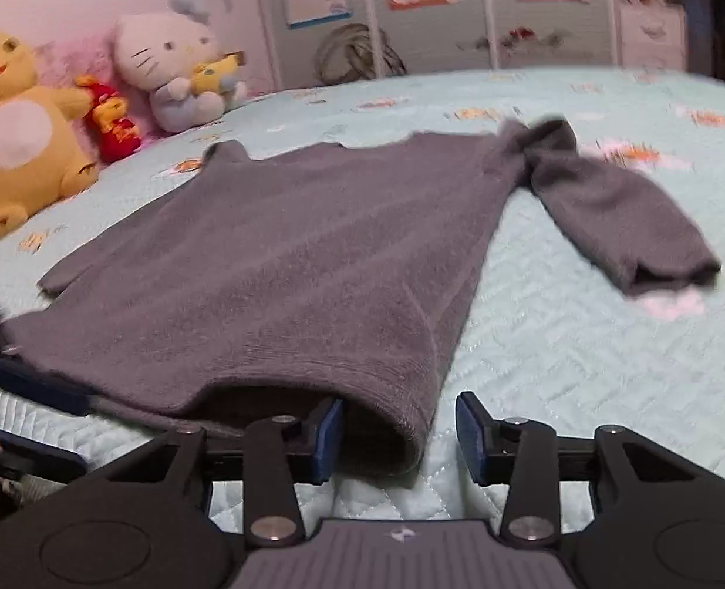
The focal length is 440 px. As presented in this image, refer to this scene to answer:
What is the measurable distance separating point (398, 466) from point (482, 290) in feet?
0.457

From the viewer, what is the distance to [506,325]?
0.229m

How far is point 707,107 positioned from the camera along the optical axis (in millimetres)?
668

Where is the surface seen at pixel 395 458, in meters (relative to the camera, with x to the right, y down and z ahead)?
(0.012, 0.061, 0.155)

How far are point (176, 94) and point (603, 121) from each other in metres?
1.385

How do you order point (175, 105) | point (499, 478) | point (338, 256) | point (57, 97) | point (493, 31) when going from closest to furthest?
1. point (499, 478)
2. point (338, 256)
3. point (57, 97)
4. point (175, 105)
5. point (493, 31)

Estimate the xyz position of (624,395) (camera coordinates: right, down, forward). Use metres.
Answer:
(0.117, 0.046, 0.168)

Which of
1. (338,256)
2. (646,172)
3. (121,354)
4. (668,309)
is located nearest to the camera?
(668,309)

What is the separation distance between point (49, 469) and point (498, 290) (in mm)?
252

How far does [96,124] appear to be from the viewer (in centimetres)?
117.9

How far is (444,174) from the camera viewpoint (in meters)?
0.435

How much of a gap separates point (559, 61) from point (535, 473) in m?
2.524

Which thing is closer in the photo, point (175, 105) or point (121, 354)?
point (121, 354)

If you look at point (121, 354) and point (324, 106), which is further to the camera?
point (324, 106)

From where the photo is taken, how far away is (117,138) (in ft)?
4.053

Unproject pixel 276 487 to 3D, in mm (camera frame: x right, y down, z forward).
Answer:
(-15, 32, 68)

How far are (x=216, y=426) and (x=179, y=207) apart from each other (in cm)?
36.7

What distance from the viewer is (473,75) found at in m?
1.267

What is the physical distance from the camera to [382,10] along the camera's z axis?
2.142 m

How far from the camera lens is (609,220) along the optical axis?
0.280 metres

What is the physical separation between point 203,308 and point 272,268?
0.060m

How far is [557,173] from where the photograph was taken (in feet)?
1.150

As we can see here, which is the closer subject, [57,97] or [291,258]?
[291,258]
